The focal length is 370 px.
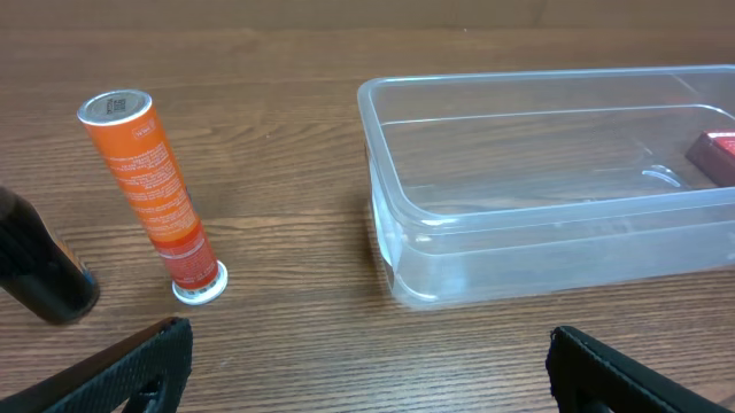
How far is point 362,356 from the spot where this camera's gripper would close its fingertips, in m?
0.14

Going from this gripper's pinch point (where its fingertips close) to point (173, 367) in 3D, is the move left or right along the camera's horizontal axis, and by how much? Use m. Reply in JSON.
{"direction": "left", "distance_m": 0.045}

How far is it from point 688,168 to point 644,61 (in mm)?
272

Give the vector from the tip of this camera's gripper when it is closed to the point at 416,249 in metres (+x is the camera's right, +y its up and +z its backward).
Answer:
(0.026, 0.012, -0.102)

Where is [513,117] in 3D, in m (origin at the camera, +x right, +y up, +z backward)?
(0.110, 0.069, -0.283)

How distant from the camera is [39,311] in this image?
0.21 m

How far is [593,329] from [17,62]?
0.64 m

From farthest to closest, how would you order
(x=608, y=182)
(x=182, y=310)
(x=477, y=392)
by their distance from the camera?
(x=608, y=182) > (x=182, y=310) > (x=477, y=392)

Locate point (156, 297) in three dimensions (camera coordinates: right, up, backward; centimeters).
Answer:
(-13.8, -5.8, -24.0)

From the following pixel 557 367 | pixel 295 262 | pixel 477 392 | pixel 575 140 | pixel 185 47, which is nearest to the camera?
pixel 557 367

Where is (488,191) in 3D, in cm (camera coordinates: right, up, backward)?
(10.3, 1.5, -32.3)

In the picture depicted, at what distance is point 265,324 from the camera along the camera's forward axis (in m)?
0.23

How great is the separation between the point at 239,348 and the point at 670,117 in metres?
0.37

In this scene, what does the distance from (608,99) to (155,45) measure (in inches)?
20.56

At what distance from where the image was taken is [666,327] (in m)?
0.24

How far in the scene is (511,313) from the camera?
0.25 m

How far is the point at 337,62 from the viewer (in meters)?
0.48

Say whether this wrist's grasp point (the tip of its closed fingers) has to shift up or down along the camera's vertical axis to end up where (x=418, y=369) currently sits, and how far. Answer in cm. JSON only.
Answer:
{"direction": "down", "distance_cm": 6.1}

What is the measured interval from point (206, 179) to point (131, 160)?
16.6 centimetres

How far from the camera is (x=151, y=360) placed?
79mm

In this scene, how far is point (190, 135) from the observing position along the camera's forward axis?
0.36m

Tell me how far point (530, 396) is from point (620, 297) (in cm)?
10.6

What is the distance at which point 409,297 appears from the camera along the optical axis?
244mm

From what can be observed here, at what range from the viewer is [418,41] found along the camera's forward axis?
534 millimetres

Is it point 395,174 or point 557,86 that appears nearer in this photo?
point 395,174

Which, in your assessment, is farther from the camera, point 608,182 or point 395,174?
point 608,182

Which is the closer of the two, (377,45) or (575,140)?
(575,140)
